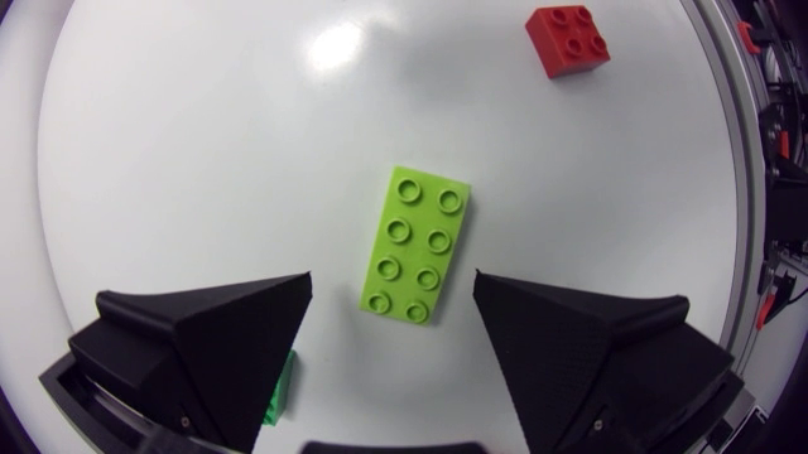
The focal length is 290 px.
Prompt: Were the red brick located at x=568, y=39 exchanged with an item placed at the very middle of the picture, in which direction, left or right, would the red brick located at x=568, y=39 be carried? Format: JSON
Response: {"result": "left"}

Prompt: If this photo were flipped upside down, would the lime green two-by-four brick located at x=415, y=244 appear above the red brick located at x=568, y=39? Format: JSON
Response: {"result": "yes"}

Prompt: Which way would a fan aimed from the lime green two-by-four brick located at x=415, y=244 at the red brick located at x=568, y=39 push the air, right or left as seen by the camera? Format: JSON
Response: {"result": "right"}

